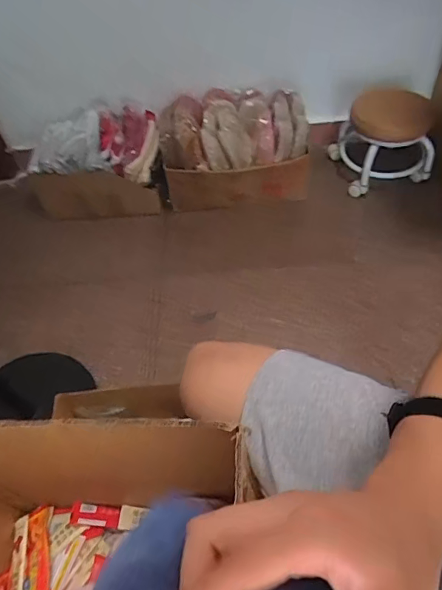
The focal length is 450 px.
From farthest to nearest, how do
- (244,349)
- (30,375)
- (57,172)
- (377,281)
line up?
(57,172), (377,281), (30,375), (244,349)

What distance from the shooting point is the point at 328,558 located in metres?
0.21

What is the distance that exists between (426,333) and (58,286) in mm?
1115

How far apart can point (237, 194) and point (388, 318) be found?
0.66 m

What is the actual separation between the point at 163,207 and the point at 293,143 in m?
0.51

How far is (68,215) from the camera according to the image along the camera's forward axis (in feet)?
5.44

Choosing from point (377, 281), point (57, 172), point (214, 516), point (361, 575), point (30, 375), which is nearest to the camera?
point (361, 575)

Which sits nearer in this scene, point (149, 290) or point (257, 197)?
point (149, 290)

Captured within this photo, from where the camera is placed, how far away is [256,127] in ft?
5.11

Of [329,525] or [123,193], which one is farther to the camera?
[123,193]

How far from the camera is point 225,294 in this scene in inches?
52.54

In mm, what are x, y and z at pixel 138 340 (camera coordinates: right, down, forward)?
(-244, 134, 1339)

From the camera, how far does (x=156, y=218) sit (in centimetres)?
164.4

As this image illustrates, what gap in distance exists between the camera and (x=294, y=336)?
1.32 metres

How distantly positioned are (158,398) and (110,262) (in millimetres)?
635

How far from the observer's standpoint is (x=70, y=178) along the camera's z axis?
152.1 centimetres

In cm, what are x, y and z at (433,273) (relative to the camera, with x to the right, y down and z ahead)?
(61.2, -6.3, 129.3)

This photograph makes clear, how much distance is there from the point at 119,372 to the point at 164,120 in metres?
0.90

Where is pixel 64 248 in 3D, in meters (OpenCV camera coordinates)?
(-0.516, -0.154, 1.495)

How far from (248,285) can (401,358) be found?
48.1 centimetres

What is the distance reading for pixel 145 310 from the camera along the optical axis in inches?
54.32

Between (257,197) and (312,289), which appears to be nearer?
(312,289)

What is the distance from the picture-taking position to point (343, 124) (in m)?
1.72
